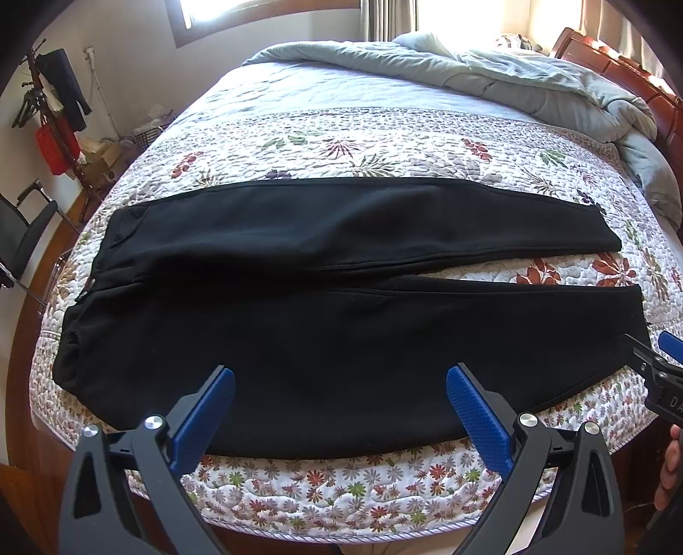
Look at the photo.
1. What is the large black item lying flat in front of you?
A pair of trousers
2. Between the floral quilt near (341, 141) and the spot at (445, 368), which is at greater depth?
floral quilt near (341, 141)
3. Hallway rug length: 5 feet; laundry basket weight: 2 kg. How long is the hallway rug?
The hallway rug is 5 feet long.
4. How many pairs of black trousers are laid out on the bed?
There is one pair of black trousers laid out on the bed.
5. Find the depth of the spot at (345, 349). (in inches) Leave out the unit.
8.9
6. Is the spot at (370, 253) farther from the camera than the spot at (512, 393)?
yes
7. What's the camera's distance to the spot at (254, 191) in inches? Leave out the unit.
13.2
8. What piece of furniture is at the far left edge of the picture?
It is a black chair.
